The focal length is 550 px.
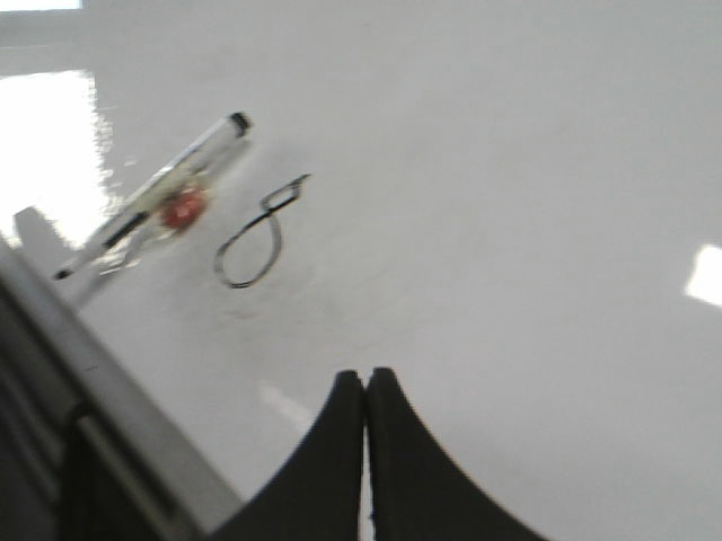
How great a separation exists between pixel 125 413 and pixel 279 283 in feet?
0.320

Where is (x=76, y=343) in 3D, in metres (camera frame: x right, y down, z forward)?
(-0.166, 0.049, 0.320)

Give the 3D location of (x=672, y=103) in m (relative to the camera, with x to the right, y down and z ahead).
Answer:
(0.132, -0.067, 0.240)

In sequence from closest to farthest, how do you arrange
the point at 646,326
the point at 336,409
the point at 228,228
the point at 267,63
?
the point at 336,409, the point at 646,326, the point at 228,228, the point at 267,63

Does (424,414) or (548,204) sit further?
(548,204)

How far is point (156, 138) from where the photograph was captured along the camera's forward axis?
403 mm

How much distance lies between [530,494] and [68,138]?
1.469 feet

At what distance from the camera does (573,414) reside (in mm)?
196

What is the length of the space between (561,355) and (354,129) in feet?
0.574

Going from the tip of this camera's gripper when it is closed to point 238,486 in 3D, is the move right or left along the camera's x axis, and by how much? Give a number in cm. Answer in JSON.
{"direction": "left", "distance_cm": 5.4}

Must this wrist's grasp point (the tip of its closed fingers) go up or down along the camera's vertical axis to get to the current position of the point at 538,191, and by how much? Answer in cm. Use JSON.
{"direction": "up", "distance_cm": 6.2}

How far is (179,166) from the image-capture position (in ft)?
1.093

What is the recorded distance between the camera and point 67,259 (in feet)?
1.224

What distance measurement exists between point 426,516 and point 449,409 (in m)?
0.155

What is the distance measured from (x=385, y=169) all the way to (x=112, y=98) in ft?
0.970

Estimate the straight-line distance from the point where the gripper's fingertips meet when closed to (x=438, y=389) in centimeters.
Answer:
10.9

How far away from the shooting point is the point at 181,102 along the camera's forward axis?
41.3cm

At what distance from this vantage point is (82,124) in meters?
0.465

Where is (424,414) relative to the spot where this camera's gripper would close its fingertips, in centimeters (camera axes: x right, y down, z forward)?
(2.3, 2.9, 10.0)

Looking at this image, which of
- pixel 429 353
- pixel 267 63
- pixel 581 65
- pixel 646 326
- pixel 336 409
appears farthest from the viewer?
pixel 267 63

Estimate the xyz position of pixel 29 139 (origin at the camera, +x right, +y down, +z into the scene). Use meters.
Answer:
(-0.298, -0.106, 0.495)

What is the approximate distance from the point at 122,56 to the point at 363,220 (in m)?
0.348

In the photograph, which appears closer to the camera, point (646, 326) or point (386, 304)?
point (646, 326)

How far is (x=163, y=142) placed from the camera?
1.296 feet

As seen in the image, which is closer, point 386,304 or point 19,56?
point 386,304

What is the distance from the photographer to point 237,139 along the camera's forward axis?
34.2 centimetres

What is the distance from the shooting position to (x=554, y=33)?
0.948ft
